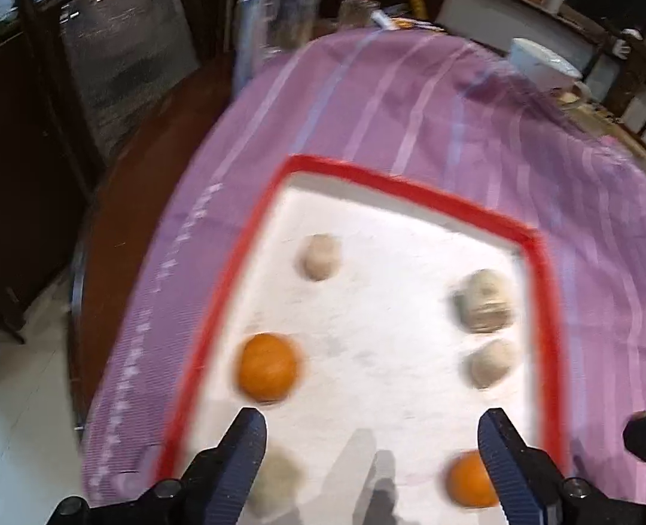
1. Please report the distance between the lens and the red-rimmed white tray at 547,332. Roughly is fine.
about 21cm
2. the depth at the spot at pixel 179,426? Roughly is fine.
about 15cm
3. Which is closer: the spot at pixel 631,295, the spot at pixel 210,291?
the spot at pixel 210,291
